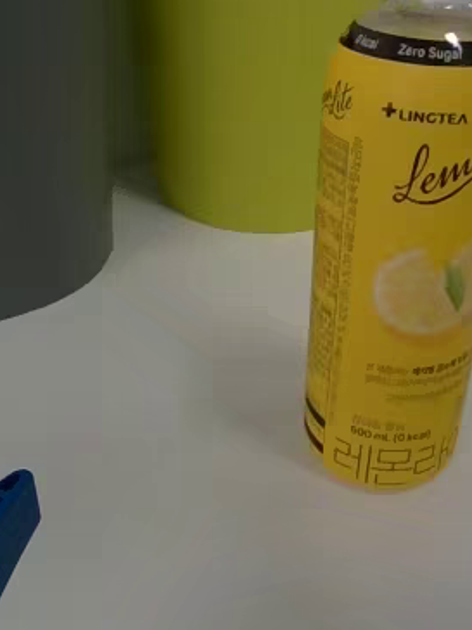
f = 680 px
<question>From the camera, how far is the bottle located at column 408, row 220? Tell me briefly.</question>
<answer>19.8cm from the camera.</answer>
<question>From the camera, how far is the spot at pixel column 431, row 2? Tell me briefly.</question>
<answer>18.1cm from the camera.</answer>
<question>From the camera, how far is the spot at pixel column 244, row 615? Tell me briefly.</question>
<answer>22.3cm from the camera.</answer>
